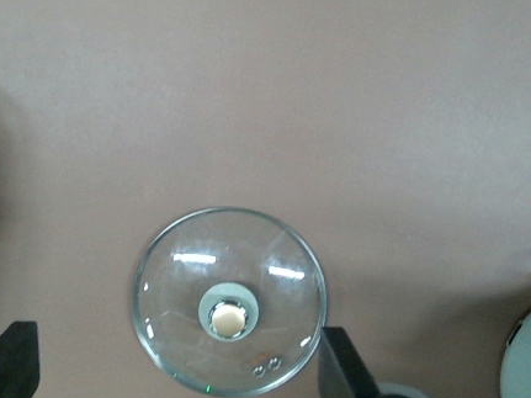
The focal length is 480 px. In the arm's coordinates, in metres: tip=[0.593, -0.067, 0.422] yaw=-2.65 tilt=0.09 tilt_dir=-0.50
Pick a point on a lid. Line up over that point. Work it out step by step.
Lid: pixel (228, 301)
Where the gripper would land: (219, 217)
Gap right in the image ≈ 0.010 m
Gap up in the image ≈ -0.091 m
Image right, in the arm's axes = (cos(yaw), sin(yaw)) = (cos(-2.65), sin(-2.65)) = (-0.882, -0.472)
Image up, in the arm's axes = (-sin(yaw), cos(yaw)) = (0.472, -0.882)
Move = gap right × image right + gap up × image up = 0.010 × (-0.882, -0.472) + (-0.091) × (0.472, -0.882) = (-0.052, 0.076) m
New position = tip + move = (0.593, -0.067) + (-0.052, 0.076) = (0.541, 0.009) m
Distance to move = √((-0.052)² + 0.076²) = 0.092 m
Lined up before moving (within 0.02 m)? 0.092 ≥ 0.02, so no
